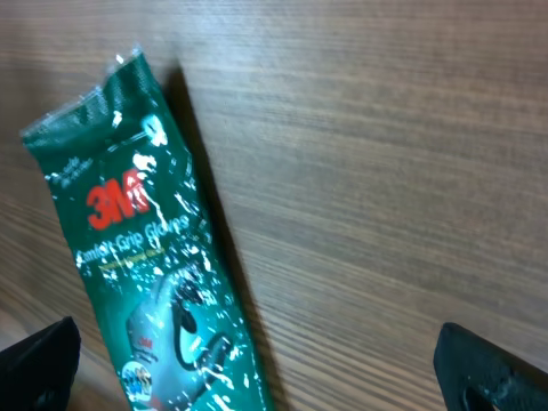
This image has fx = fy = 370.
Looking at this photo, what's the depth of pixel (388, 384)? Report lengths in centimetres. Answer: Approximately 20.1 centimetres.
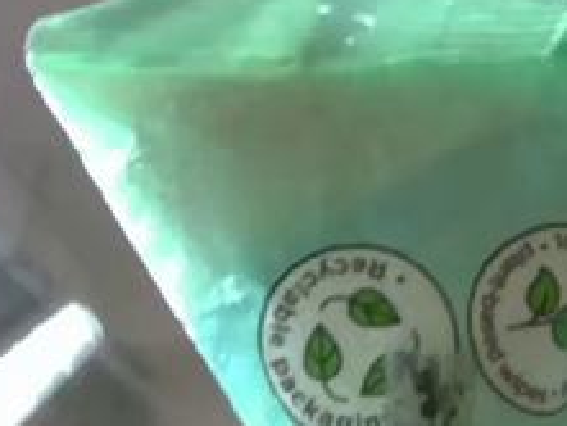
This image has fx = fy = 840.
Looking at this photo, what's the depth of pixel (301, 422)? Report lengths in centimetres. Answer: Approximately 6.6 centimetres.
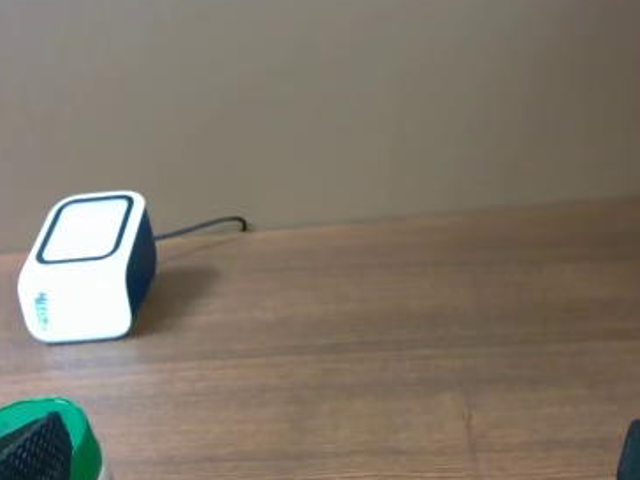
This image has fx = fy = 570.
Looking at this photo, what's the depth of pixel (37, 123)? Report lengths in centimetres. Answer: Approximately 60.5 centimetres.
